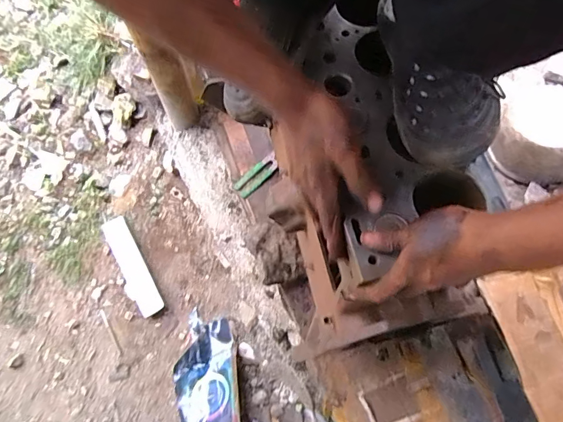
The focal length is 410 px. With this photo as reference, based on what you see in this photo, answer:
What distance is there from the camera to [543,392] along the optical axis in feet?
2.335

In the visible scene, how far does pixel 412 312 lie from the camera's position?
0.540 metres

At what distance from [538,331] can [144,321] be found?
3.703 ft

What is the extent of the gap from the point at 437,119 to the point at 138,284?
1223 mm

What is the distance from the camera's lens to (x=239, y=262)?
104.4cm

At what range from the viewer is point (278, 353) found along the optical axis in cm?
129.4

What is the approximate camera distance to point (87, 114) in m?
1.589

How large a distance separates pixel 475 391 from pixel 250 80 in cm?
75.2

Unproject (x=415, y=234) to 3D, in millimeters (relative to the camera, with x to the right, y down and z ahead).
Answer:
(123, 21, 367)

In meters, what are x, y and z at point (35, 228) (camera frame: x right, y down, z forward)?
(-0.884, 0.065, 1.501)

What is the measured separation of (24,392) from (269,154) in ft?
3.577

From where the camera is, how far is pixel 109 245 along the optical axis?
4.741 feet

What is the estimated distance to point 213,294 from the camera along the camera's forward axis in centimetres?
137.0

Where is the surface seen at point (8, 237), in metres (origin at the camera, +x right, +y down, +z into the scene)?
(-0.978, 0.094, 1.499)

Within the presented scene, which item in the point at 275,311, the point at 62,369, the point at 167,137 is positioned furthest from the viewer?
the point at 62,369

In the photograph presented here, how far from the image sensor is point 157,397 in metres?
1.287

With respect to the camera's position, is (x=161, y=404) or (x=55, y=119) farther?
(x=55, y=119)

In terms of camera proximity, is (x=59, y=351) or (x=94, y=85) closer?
(x=59, y=351)

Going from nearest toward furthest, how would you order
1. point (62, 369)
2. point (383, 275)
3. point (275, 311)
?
point (383, 275) → point (275, 311) → point (62, 369)

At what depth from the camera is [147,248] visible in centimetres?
143.5

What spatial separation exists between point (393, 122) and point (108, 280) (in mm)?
1231

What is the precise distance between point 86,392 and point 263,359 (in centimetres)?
56.4
